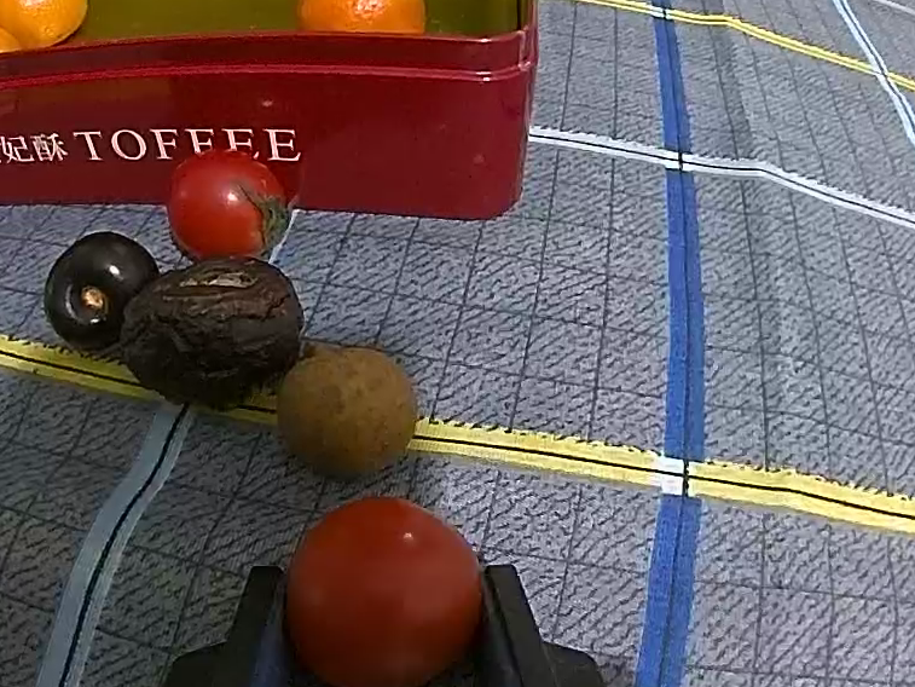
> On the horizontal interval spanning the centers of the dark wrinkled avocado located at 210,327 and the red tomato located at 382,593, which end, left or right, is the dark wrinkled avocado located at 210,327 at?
left
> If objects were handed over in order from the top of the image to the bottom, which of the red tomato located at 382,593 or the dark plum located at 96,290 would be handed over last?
the red tomato
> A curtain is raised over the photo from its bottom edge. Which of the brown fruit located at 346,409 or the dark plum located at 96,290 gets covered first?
the brown fruit
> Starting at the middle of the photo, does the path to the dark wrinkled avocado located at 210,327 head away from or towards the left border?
towards
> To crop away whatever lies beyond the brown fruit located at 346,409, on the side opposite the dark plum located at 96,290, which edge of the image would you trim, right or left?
right
